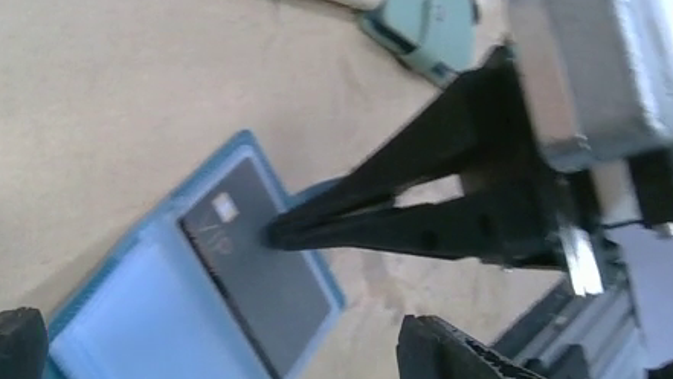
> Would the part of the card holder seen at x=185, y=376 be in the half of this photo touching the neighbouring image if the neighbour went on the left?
yes
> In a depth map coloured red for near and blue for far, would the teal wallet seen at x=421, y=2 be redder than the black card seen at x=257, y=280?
no
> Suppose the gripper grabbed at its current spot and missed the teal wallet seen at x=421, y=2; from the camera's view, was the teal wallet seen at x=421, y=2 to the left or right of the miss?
right
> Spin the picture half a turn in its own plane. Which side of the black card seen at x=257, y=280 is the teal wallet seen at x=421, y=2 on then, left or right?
left
